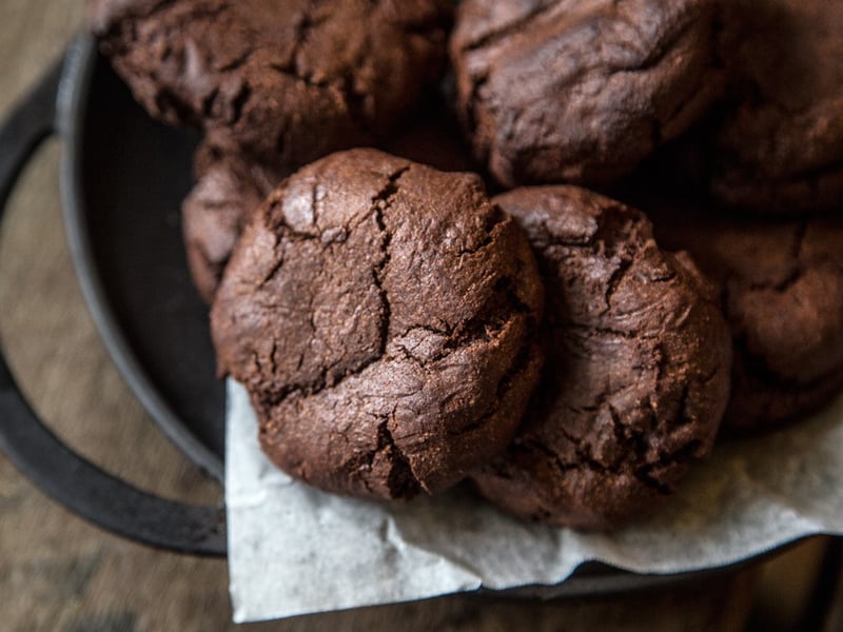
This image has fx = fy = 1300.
Do you know how wide the round dark brown cookie at 381,323 is?
78 mm
Distance of the round dark brown cookie at 381,323 from the lens?
293 mm
